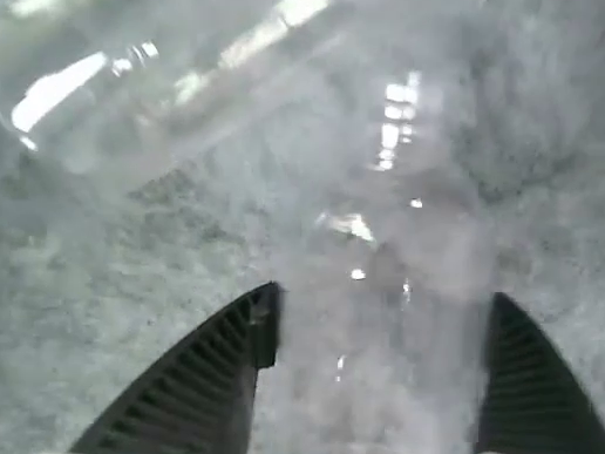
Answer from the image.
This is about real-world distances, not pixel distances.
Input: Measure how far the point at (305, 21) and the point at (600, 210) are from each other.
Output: approximately 8 centimeters
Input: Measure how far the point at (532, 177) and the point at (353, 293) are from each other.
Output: approximately 5 centimeters
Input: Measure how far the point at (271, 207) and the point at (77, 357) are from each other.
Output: approximately 7 centimeters
